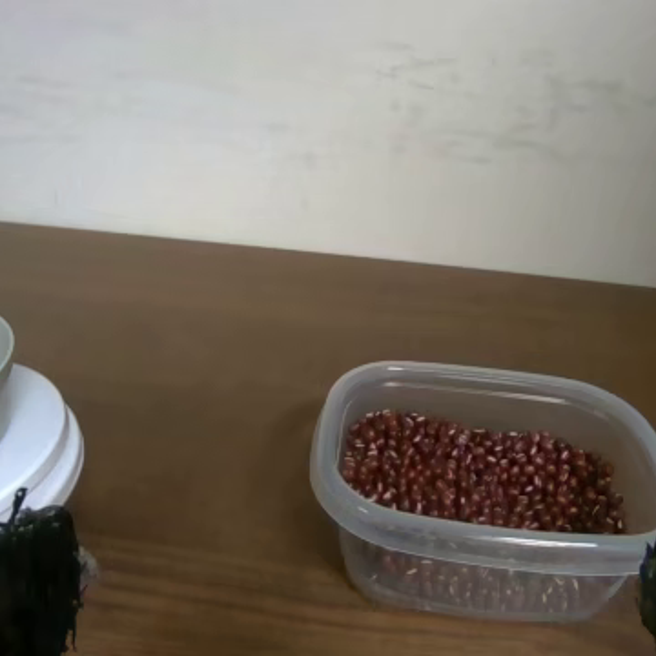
Q: The distance from the gripper fingertips to the bowl at (x=430, y=563) is what? A rough figure will do.
A: 16 centimeters.
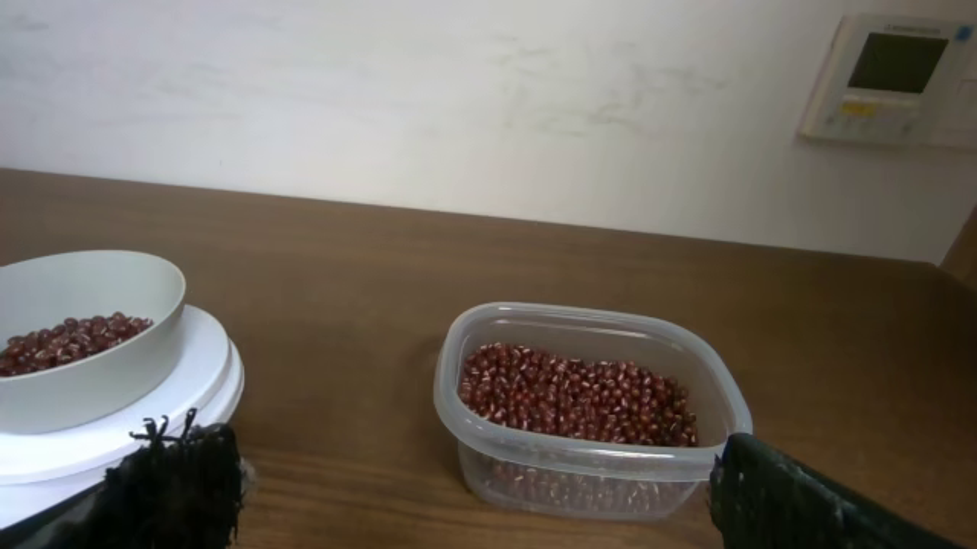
Q: The distance from the gripper fingertips to the bowl at (x=571, y=478) is what? A rough figure will do.
A: 17 centimeters.
